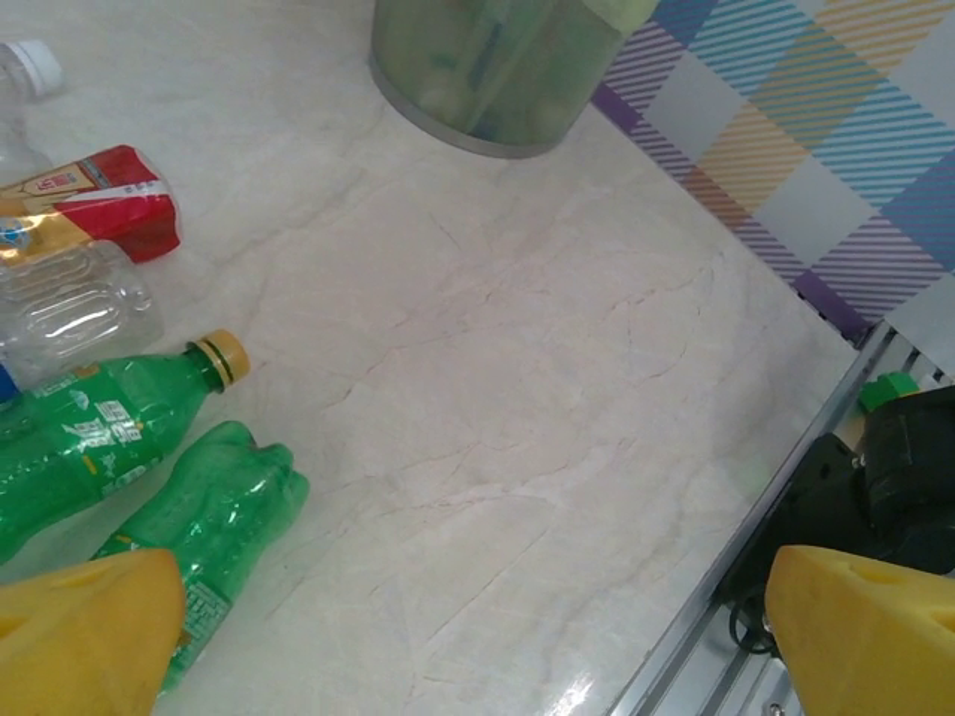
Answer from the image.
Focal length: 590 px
Closer to the TCP: the capped green bottle at pixel [105, 433] or the crushed green bottle at pixel [209, 522]?
crushed green bottle
